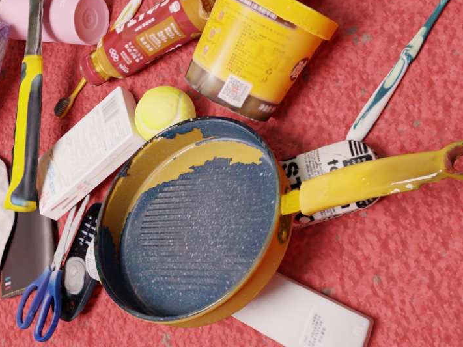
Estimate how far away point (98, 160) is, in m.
0.686
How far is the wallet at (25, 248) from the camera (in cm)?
74.6
